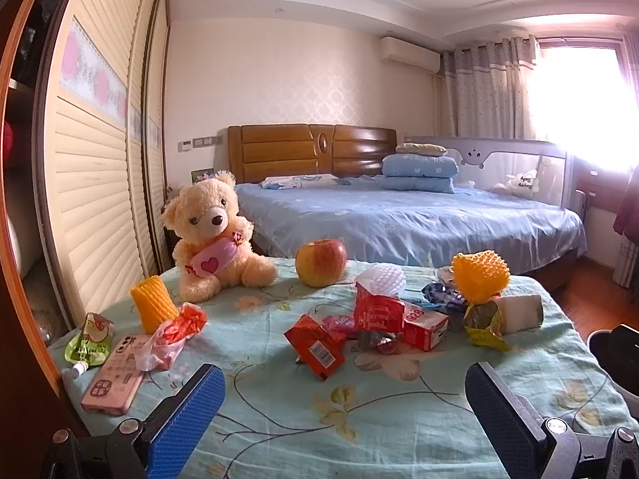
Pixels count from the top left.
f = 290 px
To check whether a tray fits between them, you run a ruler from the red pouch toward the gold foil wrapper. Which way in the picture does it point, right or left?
Right.

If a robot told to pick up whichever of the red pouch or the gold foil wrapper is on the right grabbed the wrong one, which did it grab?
The red pouch.

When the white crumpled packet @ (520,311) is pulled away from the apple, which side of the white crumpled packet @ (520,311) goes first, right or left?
Right.

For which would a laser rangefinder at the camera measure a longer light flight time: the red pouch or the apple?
The apple.

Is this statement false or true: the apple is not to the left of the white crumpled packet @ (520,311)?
False.

